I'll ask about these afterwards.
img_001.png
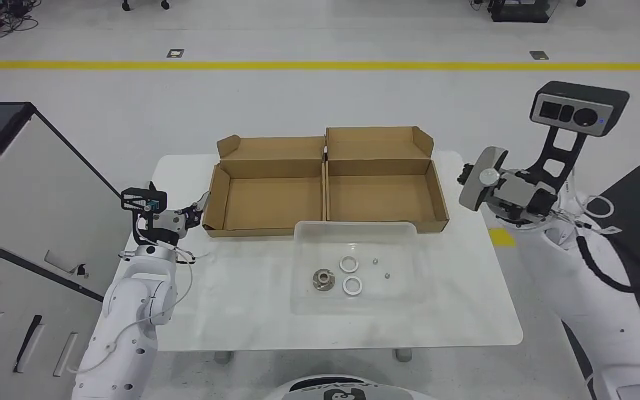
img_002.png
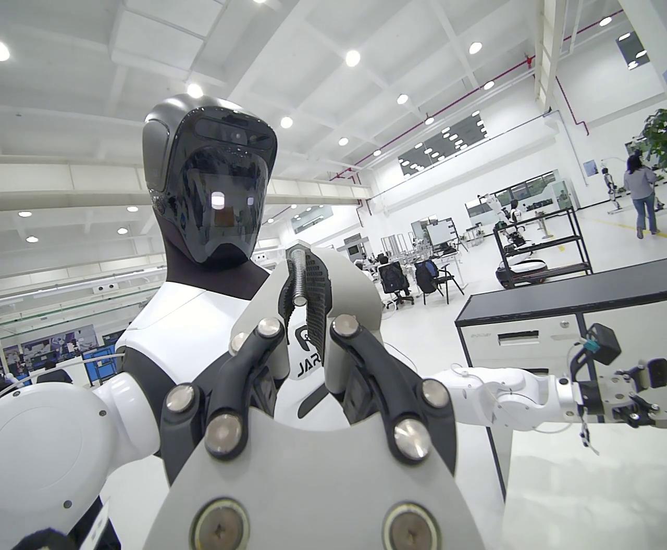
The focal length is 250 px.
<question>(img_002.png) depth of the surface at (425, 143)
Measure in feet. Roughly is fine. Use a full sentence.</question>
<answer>Measured from the camera, the surface at (425, 143) is 20 ft away.</answer>
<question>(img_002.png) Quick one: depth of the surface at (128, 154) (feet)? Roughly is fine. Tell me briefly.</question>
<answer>The surface at (128, 154) is at a depth of 13 ft.</answer>
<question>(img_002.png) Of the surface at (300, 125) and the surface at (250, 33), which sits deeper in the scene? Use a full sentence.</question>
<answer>Of the surface at (300, 125) and the surface at (250, 33), the one with the larger depth is the surface at (300, 125).</answer>
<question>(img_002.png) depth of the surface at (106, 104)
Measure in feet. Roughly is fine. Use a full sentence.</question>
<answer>The distance from the camera to the surface at (106, 104) is 10 ft.</answer>
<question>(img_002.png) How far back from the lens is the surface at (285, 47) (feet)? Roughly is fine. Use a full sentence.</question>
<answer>The surface at (285, 47) lies at roughly 10 ft from the camera.</answer>
